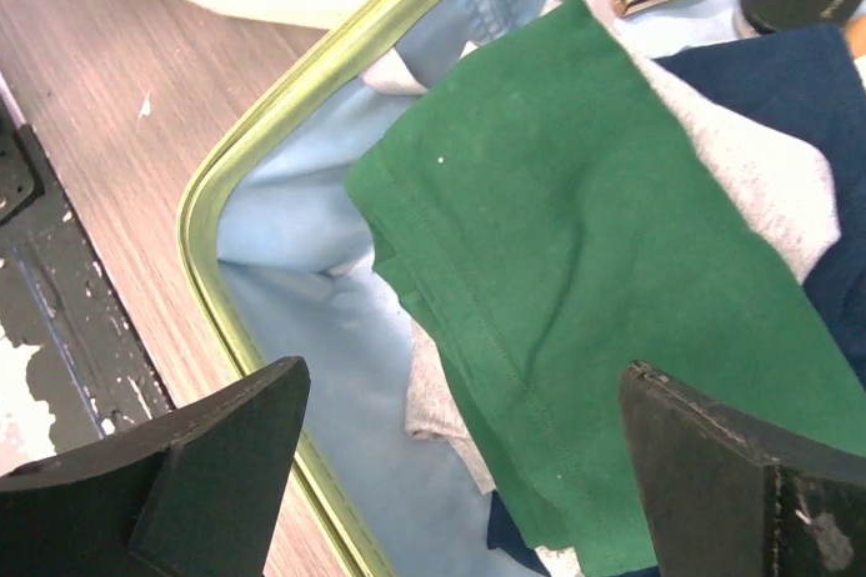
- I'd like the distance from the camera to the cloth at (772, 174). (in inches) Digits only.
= 10.2
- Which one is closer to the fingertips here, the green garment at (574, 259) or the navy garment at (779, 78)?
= green garment
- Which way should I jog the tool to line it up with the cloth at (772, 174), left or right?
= right
